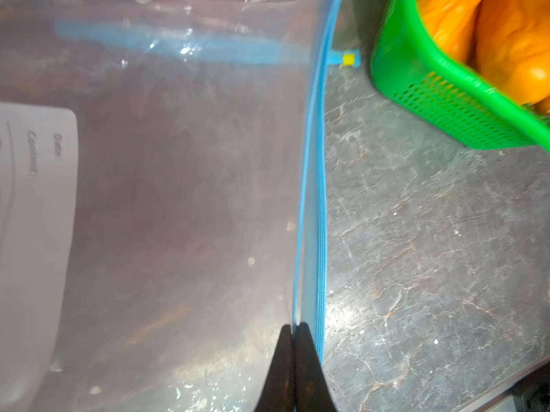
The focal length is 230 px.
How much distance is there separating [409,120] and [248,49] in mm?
199

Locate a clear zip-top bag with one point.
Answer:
(181, 214)

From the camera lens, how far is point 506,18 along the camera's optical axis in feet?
0.639

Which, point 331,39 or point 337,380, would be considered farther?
point 331,39

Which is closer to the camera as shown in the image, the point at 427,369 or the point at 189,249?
the point at 189,249

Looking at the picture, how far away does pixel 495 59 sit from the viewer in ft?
0.659

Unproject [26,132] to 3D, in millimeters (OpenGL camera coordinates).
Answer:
(-183, 51, -188)

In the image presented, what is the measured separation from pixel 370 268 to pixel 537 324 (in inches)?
11.03

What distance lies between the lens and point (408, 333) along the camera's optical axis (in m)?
0.246

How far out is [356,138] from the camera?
251mm

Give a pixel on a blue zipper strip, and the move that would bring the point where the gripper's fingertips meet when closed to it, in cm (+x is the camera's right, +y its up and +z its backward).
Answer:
(322,214), offset (4.1, 4.1, -13.9)

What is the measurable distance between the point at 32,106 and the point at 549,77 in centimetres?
42.4

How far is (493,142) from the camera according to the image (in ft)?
0.803

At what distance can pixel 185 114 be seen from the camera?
0.214 m

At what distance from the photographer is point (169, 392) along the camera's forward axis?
0.195 meters

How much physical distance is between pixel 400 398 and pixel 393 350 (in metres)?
0.048

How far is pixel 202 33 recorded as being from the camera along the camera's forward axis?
0.222 metres

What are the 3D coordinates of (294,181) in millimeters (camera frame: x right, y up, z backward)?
(20, 23, -231)
